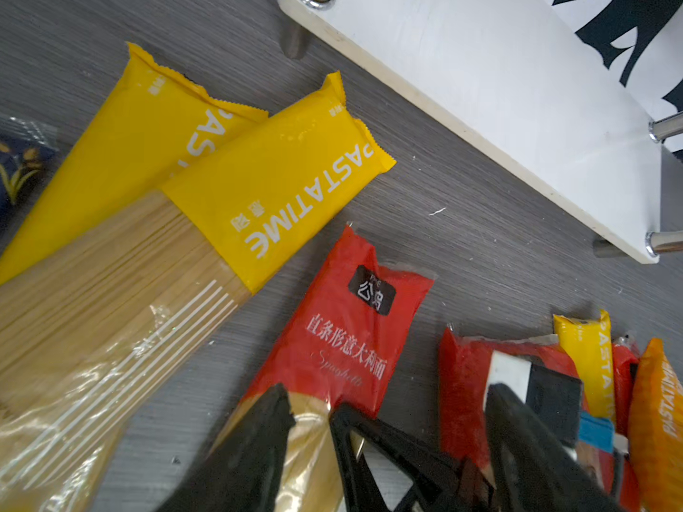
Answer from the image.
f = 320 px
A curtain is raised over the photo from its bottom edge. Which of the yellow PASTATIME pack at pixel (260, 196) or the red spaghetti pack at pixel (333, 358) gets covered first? the red spaghetti pack
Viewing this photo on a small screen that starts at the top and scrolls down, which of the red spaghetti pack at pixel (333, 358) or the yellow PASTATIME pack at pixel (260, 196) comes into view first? the yellow PASTATIME pack
